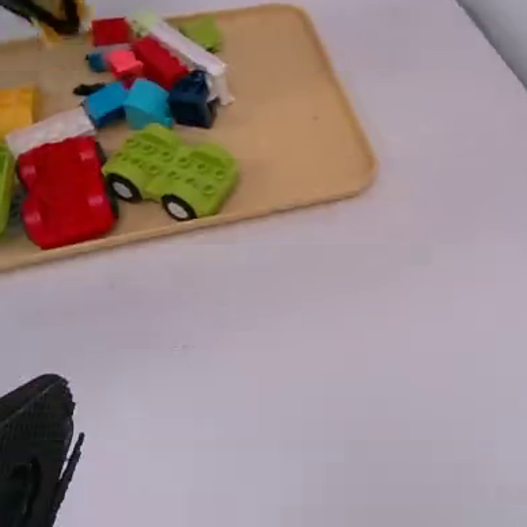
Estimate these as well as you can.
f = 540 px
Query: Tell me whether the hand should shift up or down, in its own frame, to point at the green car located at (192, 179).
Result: down
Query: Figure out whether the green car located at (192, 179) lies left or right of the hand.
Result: left
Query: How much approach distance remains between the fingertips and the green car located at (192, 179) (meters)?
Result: about 0.295 m
